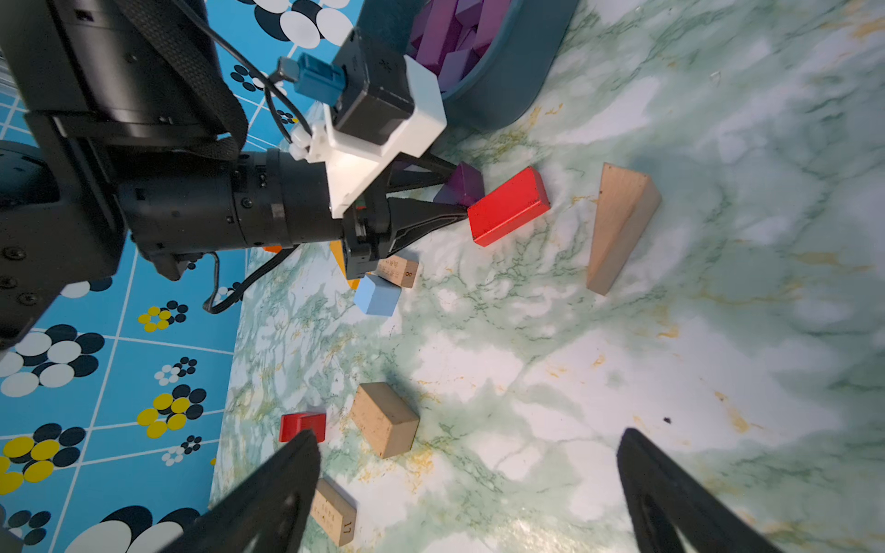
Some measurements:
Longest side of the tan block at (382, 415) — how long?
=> 2.5 in
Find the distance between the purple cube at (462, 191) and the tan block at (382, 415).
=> 7.0 in
